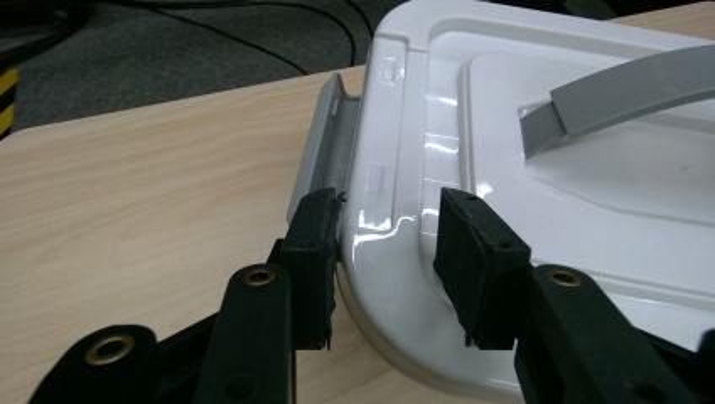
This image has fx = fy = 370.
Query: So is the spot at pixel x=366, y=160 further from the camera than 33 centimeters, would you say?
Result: nope
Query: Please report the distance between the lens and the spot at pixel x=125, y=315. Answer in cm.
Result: 21.4
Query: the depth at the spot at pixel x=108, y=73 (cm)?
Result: 115.2
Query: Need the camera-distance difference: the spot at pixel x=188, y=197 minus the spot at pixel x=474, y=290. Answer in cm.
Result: 17.8
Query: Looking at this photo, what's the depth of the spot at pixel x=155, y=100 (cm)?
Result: 111.7
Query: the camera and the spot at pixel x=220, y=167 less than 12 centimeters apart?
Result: nope
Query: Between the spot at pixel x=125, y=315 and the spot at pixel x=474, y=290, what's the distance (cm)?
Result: 21.6
